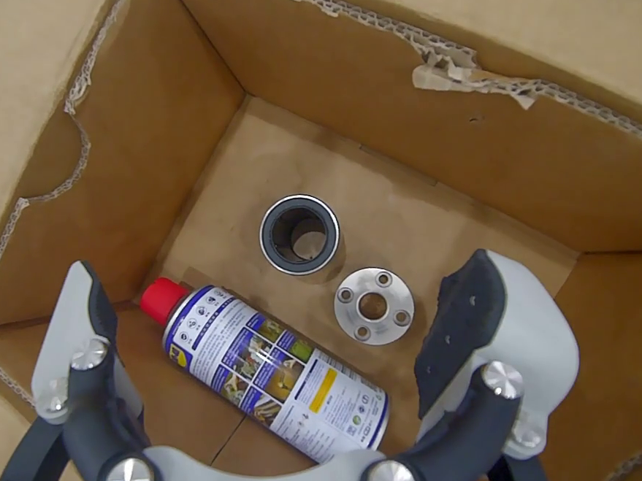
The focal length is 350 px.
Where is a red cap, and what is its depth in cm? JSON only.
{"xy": [160, 298], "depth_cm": 26.3}
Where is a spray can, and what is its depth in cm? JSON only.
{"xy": [283, 381], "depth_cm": 22.5}
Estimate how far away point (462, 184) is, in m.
0.239
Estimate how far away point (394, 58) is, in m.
0.144
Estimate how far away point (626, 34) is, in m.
0.102
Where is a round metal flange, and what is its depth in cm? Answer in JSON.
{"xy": [374, 306], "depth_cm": 25.5}
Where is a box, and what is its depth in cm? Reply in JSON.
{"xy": [491, 68], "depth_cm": 12.4}
